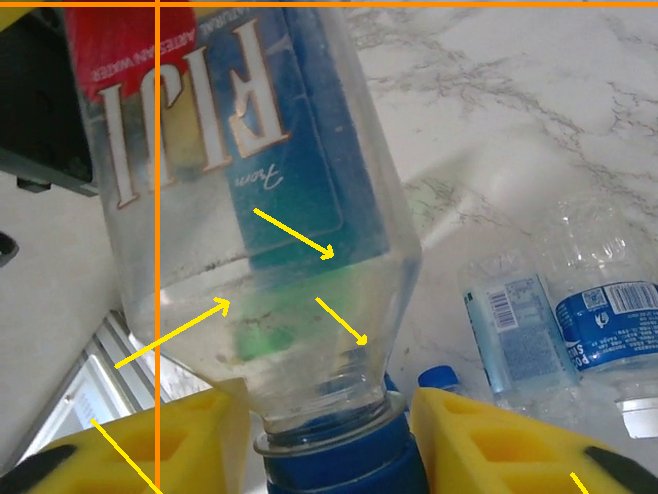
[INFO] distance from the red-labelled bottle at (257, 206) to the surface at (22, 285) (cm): 59.4
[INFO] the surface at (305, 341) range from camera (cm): 7.0
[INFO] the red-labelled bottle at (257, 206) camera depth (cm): 6.4
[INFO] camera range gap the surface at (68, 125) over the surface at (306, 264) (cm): 5.6
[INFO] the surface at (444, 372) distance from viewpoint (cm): 31.8
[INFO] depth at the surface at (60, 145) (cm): 11.4
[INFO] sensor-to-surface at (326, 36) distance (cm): 6.8
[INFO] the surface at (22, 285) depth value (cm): 51.5
